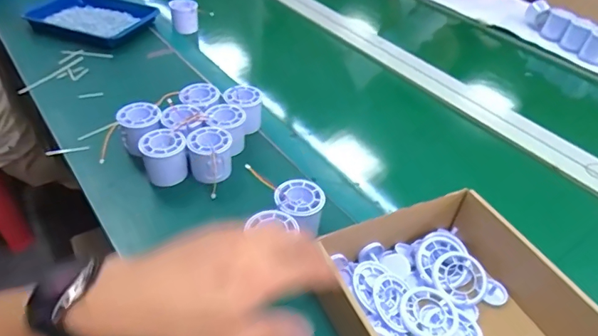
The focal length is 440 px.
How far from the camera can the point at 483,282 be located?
465mm

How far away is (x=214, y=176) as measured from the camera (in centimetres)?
55.3

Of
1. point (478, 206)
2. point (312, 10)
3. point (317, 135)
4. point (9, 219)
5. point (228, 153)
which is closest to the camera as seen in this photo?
point (478, 206)

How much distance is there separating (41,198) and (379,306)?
1.10 metres

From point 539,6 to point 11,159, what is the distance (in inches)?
52.25

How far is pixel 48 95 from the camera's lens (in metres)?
0.70

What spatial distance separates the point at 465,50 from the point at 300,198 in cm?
115.3

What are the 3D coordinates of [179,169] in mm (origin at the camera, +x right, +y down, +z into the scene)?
(-151, 1, 557)

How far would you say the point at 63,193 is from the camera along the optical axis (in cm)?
122.4

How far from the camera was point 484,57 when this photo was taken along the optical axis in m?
1.46

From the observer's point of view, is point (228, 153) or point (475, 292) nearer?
point (475, 292)

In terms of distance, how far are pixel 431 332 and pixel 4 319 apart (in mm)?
348

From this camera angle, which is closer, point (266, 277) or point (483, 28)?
point (266, 277)

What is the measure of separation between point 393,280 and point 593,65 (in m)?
0.81

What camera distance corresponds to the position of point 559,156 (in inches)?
27.17

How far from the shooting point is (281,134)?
677 mm

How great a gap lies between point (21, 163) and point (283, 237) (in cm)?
106.9

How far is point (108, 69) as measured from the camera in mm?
740

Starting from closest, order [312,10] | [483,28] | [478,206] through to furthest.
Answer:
[478,206]
[483,28]
[312,10]

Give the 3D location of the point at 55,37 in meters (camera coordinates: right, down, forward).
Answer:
(-0.445, -0.239, 0.813)

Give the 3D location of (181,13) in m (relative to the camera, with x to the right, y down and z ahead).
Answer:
(-0.226, -0.297, 0.852)

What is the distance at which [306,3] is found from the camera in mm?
1716

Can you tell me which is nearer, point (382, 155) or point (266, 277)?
point (266, 277)
